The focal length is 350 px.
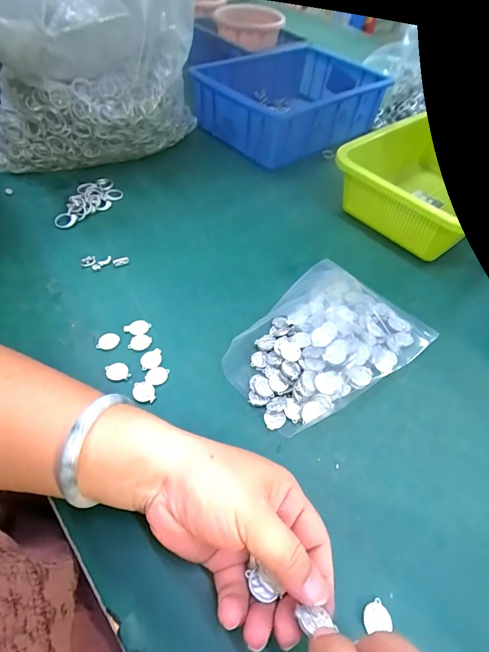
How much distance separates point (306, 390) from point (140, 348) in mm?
153

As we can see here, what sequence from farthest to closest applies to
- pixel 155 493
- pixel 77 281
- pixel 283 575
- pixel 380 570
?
pixel 77 281 → pixel 380 570 → pixel 155 493 → pixel 283 575

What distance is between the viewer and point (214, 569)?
0.665ft

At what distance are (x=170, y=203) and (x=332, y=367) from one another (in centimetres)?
31.2

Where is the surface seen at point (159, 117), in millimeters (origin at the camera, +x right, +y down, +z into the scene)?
(-110, -271, 455)

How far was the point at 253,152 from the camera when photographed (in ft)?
1.838

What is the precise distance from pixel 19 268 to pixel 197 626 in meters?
0.349

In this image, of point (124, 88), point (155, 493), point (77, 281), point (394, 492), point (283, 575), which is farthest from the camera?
point (124, 88)

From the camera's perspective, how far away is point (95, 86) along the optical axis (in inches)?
16.64

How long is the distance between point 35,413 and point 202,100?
583 millimetres

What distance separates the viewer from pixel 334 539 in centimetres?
23.8

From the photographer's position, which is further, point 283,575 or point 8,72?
point 8,72

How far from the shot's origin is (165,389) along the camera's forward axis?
29.6 cm

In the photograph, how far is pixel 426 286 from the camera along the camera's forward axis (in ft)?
1.334

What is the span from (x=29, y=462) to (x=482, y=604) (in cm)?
29.6

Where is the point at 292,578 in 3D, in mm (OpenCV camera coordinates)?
(24, 125, 173)

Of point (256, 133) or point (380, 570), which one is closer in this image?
point (380, 570)

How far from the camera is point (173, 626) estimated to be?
201mm

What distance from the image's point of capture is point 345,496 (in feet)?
0.842

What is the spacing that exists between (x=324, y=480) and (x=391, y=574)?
0.222ft

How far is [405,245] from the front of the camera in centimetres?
43.5

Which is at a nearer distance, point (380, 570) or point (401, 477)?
point (380, 570)

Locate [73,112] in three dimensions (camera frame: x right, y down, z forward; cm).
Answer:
(-19.7, -24.6, 40.3)
